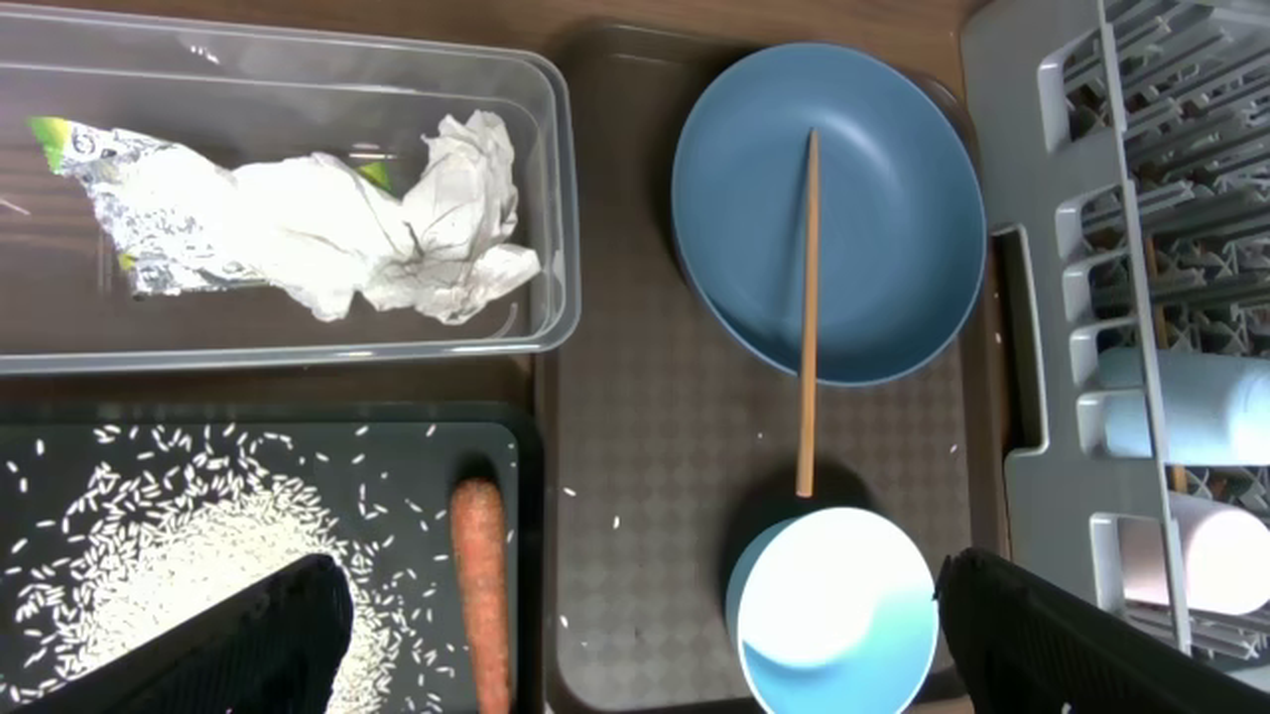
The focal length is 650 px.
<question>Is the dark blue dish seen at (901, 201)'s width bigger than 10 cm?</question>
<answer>yes</answer>
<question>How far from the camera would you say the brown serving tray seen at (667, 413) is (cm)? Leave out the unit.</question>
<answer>38.2</answer>
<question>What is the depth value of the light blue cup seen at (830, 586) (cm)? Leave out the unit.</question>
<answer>39.1</answer>
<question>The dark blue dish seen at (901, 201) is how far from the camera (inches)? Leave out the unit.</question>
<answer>16.8</answer>
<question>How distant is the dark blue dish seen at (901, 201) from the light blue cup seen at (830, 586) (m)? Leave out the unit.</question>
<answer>0.252</answer>
